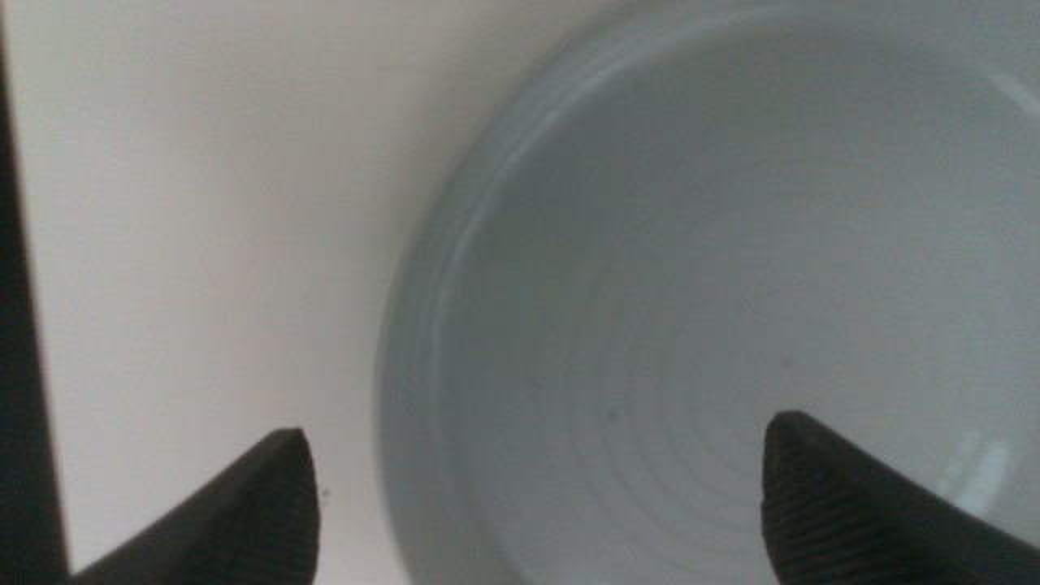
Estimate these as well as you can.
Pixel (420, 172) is 0 in above the table.
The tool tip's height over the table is 2 in.
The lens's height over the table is 6 in.
